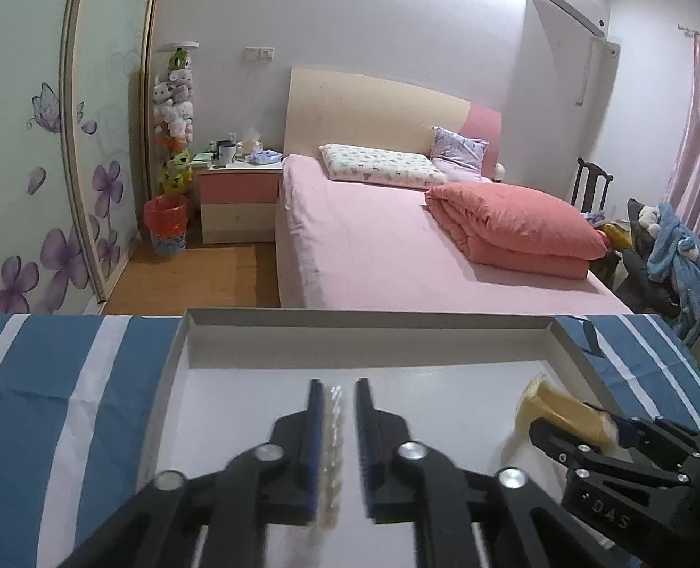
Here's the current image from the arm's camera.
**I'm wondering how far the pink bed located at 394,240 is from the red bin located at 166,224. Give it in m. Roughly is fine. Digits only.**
1.18

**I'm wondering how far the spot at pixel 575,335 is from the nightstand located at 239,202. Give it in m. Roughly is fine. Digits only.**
1.69

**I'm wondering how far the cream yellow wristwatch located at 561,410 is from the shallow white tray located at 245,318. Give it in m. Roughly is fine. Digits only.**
0.23

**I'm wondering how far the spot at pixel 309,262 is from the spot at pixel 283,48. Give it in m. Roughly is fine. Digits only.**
1.48

